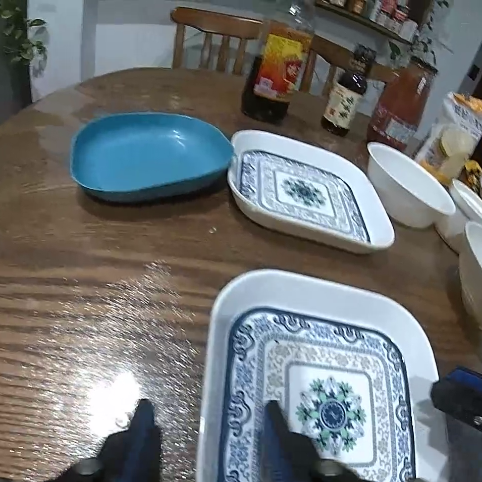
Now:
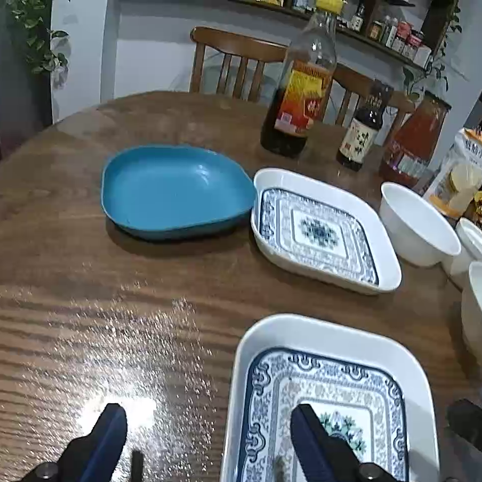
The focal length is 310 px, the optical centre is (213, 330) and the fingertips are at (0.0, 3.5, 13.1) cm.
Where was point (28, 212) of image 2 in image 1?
out of view
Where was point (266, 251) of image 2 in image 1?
[246, 209]
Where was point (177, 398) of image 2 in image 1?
[149, 367]
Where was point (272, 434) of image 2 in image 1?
[259, 404]
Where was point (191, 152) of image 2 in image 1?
[164, 117]
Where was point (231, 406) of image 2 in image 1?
[209, 373]
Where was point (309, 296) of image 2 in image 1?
[294, 254]
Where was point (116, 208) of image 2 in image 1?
[86, 174]
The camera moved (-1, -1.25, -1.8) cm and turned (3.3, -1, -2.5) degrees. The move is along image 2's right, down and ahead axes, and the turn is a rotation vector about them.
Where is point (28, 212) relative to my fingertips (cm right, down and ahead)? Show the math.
In image 1: out of view, so can't triangulate
Depth by eye ≈ 22.9 cm
Right of the camera ≈ -16.6 cm
Down from the camera ≈ -10.6 cm
From the fingertips = (right, down, depth) − fingertips = (-16.6, -10.6, 22.9) − (0.0, 3.5, 13.1) = (-16.6, -14.1, 9.8) cm
Between the fingers? no
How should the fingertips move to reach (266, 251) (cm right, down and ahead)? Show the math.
In image 1: (246, 209)
Lens distortion: too large to triangulate
Depth by eye ≈ 23.2 cm
Right of the camera ≈ 4.2 cm
Down from the camera ≈ -6.1 cm
From the fingertips = (right, down, depth) − fingertips = (4.2, -6.1, 23.2) − (0.0, 3.5, 13.1) = (4.2, -9.6, 10.1) cm
Between the fingers? no
